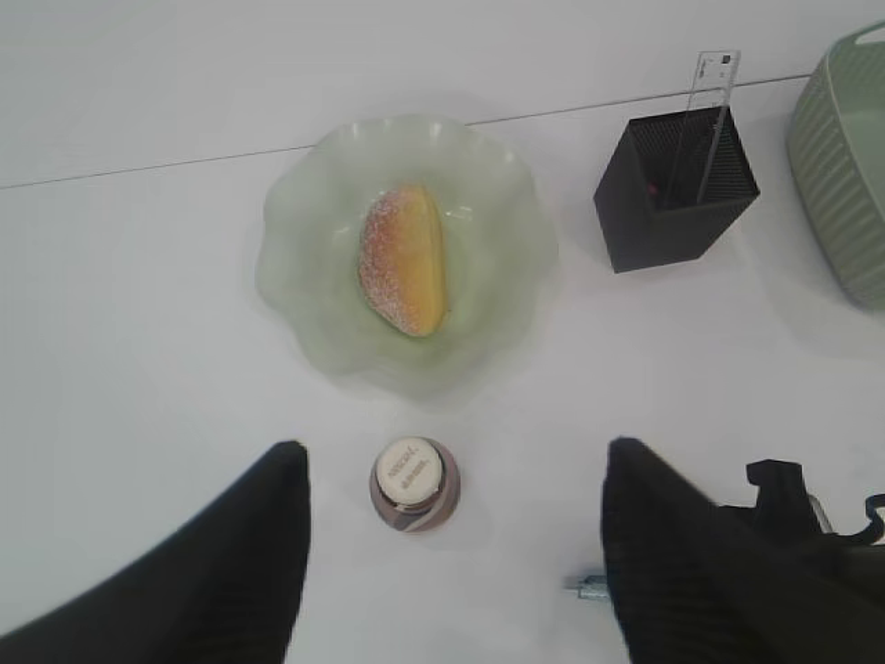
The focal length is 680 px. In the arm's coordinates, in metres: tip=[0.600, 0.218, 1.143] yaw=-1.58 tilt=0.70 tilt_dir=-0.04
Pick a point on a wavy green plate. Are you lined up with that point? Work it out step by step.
Wavy green plate: pixel (499, 235)
Going straight down, the gripper lands at: (437, 530)
Error right in the picture ≈ 0.048 m
Error up in the picture ≈ 0.221 m
Picture right, in the arm's axes = (cos(yaw), sin(yaw)) = (cos(-1.58), sin(-1.58)) = (-0.009, -1.000)
Picture up, in the arm's axes = (-sin(yaw), cos(yaw)) = (1.000, -0.009)
Move = error right * picture right + error up * picture up = 0.048 * (-0.009, -1.000) + 0.221 * (1.000, -0.009) = (0.221, -0.050) m
Target = tip + move = (0.600, 0.218) + (0.221, -0.050) = (0.821, 0.168) m
Length of the move = sqrt(0.221^2 + (-0.050)^2) = 0.227 m
Lined up (within 0.02 m)? 0.227 >= 0.02, so no
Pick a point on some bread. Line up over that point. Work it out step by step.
Bread: pixel (401, 245)
Going straight down, the gripper lands at: (437, 530)
Error right in the picture ≈ -0.027 m
Error up in the picture ≈ 0.192 m
Picture right, in the arm's axes = (cos(yaw), sin(yaw)) = (cos(-1.58), sin(-1.58)) = (-0.009, -1.000)
Picture up, in the arm's axes = (-sin(yaw), cos(yaw)) = (1.000, -0.009)
Move = error right * picture right + error up * picture up = -0.027 * (-0.009, -1.000) + 0.192 * (1.000, -0.009) = (0.192, 0.025) m
Target = tip + move = (0.600, 0.218) + (0.192, 0.025) = (0.792, 0.243) m
Length of the move = sqrt(0.192^2 + 0.025^2) = 0.194 m
Lined up already (within 0.02 m)? 0.194 >= 0.02, so no
